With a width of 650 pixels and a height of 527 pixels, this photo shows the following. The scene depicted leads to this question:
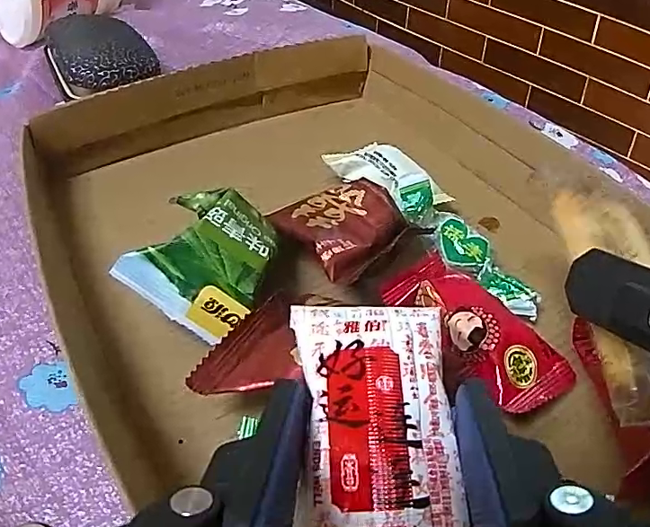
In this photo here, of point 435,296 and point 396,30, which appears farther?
point 396,30

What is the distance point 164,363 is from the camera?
6.95 inches

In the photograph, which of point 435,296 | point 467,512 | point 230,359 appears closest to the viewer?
point 467,512

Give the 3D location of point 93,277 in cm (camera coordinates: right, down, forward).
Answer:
(-9.2, 0.6, 20.6)

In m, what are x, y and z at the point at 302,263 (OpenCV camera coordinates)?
(-0.008, 0.000, 0.200)

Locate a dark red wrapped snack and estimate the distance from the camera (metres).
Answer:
(346, 231), 0.187 metres

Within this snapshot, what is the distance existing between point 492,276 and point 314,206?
0.069 meters

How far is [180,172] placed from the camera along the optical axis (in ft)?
0.854

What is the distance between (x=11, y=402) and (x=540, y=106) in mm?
893

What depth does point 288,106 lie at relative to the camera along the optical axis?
12.12 inches

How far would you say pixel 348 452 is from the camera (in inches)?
4.32

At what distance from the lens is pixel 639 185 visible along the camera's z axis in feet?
0.834

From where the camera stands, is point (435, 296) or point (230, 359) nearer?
point (230, 359)

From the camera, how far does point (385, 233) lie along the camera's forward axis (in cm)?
18.6

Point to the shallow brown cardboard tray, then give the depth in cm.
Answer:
(207, 114), 28.4 cm

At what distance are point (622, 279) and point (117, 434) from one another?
0.133 meters

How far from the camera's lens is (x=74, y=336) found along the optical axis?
149 mm

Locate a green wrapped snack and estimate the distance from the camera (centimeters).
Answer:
[207,258], 17.1 centimeters

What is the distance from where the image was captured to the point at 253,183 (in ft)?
0.839

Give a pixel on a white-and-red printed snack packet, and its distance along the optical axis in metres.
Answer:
[378, 455], 0.109 metres

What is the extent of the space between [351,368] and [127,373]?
88 mm
